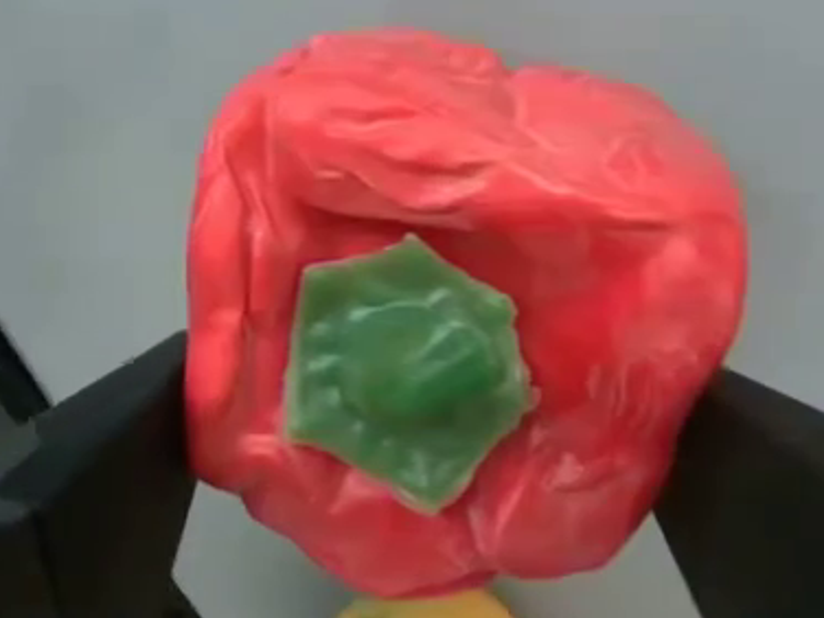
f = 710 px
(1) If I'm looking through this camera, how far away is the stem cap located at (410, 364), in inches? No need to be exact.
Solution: about 3 in
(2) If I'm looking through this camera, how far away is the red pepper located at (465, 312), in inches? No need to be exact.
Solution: about 3 in
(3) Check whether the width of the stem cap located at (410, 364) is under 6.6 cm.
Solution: yep
